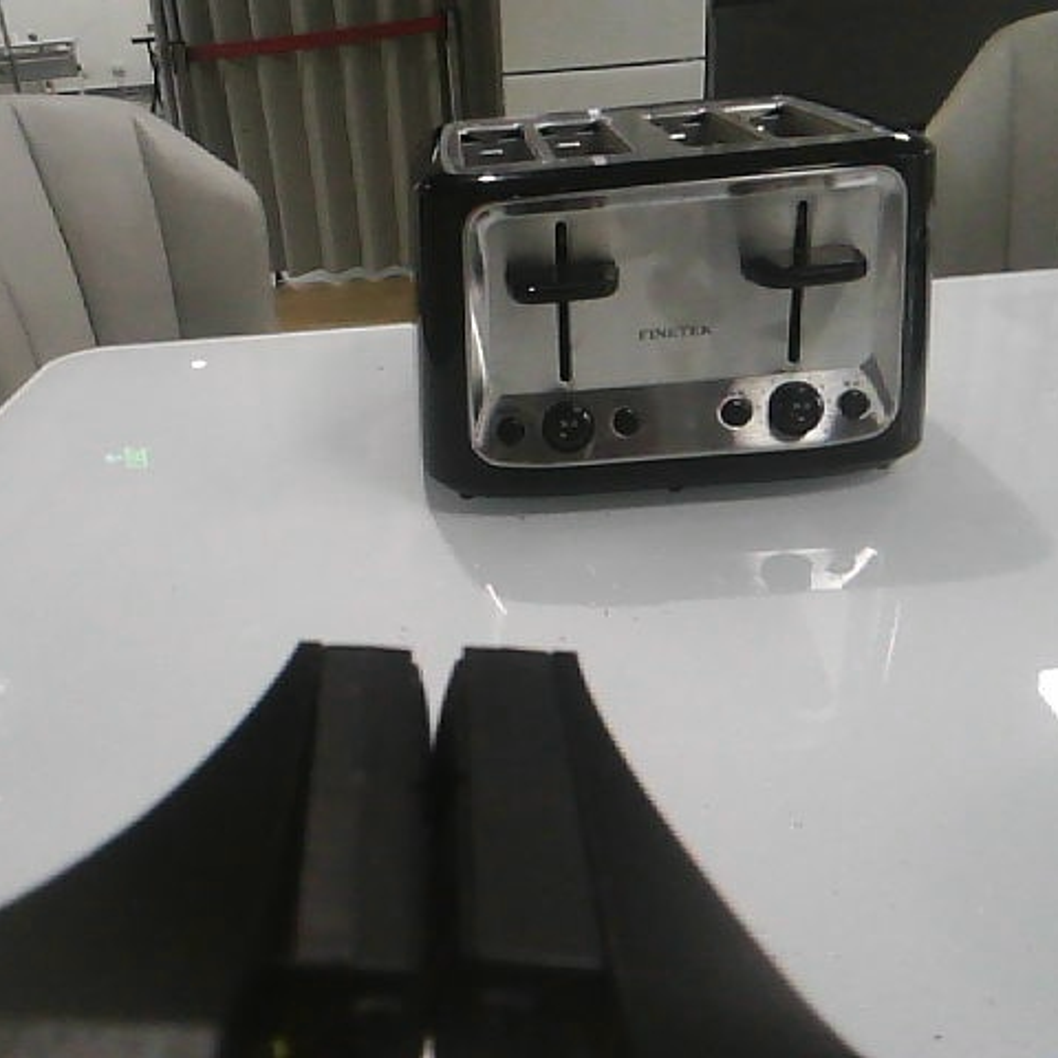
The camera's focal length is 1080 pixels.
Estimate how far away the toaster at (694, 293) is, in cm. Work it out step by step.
Physical size ≈ 24.8 cm
Edges: (420, 311), (926, 279)
Size in pixels = √((926 - 420)² + (311 - 279)²) = 507 px
Depth = focal length × physical size / size in pixels = 1080 × 24.8 / 507 = 52.8 cm
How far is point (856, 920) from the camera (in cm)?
31.7
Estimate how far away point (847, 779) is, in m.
0.370
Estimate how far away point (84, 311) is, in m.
1.582
